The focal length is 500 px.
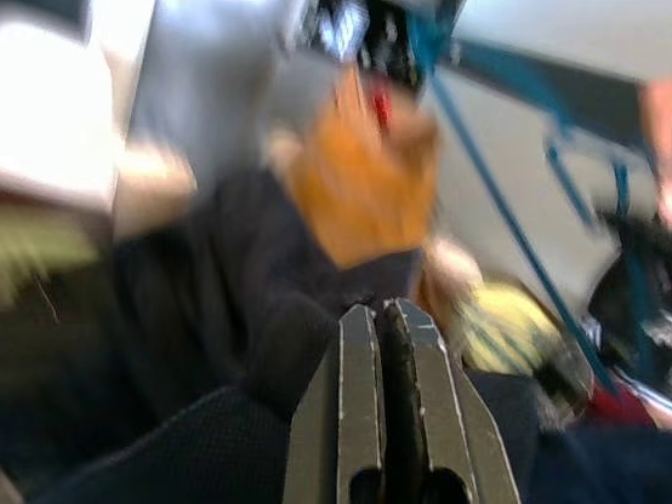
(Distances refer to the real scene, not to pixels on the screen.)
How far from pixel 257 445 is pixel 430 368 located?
0.037 m

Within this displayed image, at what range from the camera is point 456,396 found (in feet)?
0.229

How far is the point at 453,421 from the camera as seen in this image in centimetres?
6.5

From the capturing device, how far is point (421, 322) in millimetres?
85

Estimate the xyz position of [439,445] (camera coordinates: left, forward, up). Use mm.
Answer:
(-13, 61, -24)

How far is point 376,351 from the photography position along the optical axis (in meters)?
0.079

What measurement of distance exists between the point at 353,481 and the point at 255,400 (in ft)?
0.139

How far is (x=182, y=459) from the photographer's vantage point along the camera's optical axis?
0.296 ft

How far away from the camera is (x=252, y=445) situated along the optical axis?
90 millimetres

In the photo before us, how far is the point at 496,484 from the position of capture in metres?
0.060

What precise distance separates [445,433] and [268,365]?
0.045 m

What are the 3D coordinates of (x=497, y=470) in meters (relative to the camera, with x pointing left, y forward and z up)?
(-0.020, 0.061, -0.027)

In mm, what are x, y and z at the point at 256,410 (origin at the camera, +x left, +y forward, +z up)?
(15, 95, -30)

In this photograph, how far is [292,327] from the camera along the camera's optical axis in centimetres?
10.3

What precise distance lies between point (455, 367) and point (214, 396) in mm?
50

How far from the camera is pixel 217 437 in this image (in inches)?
3.56
